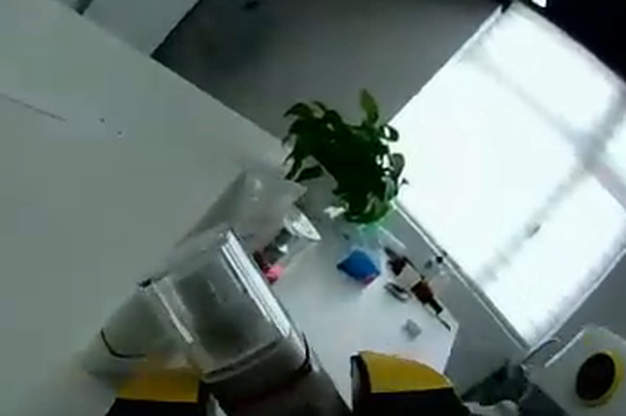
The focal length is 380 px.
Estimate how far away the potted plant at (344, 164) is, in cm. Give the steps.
True size ≈ 32.2 cm
Opposite edges: (334, 109), (355, 223)
Apparent size = √((355 − 334)² + (223 − 109)²) = 116 px
Distance = focal length × true size / apparent size = 380 × 32.2 / 116 = 105.5 cm
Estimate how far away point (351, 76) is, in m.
2.755
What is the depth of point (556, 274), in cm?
189.6
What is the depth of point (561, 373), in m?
0.140
